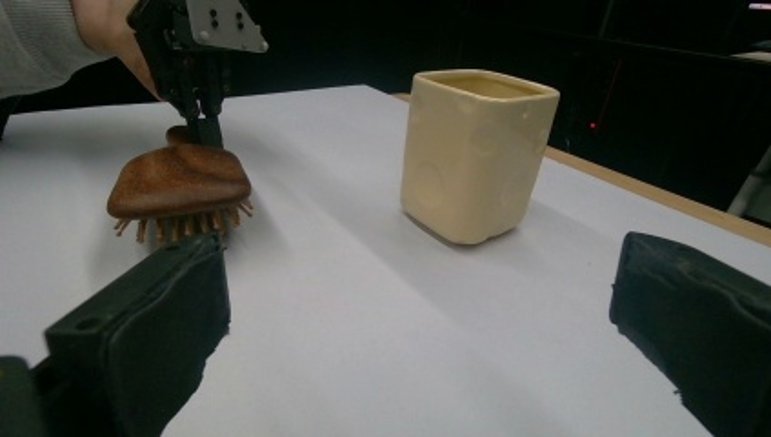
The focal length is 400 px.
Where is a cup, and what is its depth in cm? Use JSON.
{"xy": [482, 111], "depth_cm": 23.5}
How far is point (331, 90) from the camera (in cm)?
67.1
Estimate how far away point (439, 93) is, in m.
0.254
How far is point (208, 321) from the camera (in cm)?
7.6
